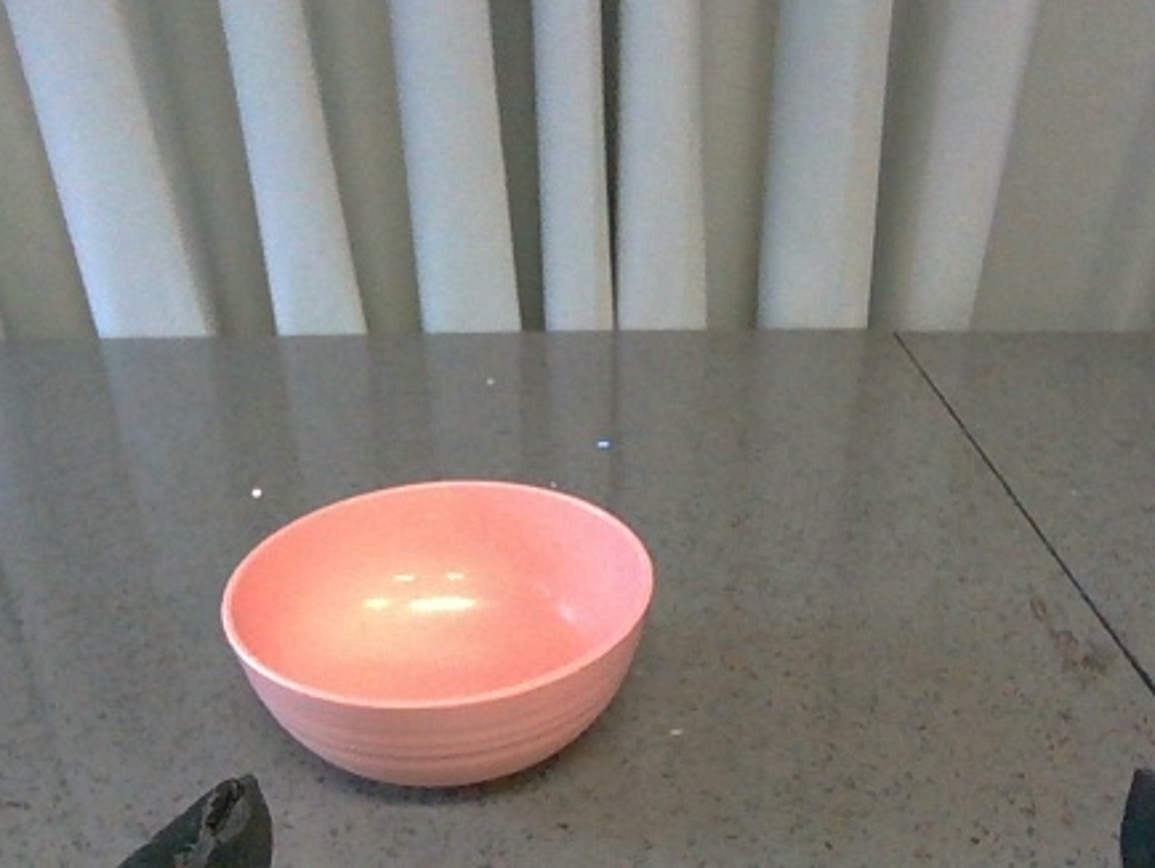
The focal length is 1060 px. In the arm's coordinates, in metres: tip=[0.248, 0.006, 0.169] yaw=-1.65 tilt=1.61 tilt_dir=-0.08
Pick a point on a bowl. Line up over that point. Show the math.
Bowl: pixel (440, 632)
Going straight down, the gripper lands: below the picture
Error right in the picture ≈ -0.063 m
Error up in the picture ≈ 0.253 m
Picture right, in the arm's axes = (cos(yaw), sin(yaw)) = (cos(-1.65), sin(-1.65)) = (-0.079, -0.997)
Picture up, in the arm's axes = (-sin(yaw), cos(yaw)) = (0.997, -0.079)
Move = error right × picture right + error up × picture up = -0.063 × (-0.079, -0.997) + 0.253 × (0.997, -0.079) = (0.257, 0.043) m
Target = tip + move = (0.248, 0.006) + (0.257, 0.043) = (0.505, 0.049) m
Distance to move = √(0.257² + 0.043²) = 0.261 m
Lined up before moving (within 0.02 m)? 0.261 ≥ 0.02, so no
